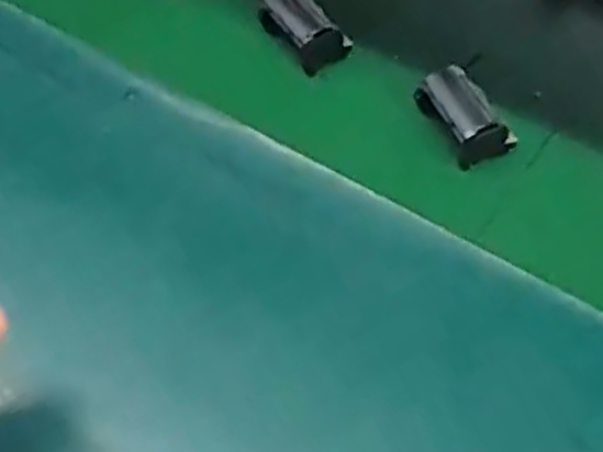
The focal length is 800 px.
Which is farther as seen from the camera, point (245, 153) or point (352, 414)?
point (245, 153)

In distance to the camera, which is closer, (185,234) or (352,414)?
(352,414)

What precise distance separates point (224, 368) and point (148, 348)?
2.05 inches

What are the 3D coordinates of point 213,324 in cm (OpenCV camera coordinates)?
(-5.9, 6.6, 53.2)

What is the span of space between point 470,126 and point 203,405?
0.862 feet

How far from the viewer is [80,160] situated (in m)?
0.60

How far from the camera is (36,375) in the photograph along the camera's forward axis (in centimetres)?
50.8

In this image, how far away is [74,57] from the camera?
644mm

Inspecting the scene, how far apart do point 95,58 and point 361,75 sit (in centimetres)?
21.2

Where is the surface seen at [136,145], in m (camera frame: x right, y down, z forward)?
(-0.123, -0.059, 0.598)

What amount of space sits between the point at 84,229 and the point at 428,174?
256mm

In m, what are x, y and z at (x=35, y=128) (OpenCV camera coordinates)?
(-0.206, -0.075, 0.616)

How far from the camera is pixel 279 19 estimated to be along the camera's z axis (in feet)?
2.08

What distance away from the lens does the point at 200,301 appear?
541 millimetres

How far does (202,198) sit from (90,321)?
0.12 meters

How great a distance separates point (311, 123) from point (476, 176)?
13.9 centimetres

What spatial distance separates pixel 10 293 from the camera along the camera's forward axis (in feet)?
1.79

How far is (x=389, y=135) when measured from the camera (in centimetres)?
62.7

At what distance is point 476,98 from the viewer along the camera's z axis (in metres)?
0.58

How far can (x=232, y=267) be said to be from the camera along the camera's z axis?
1.820 ft
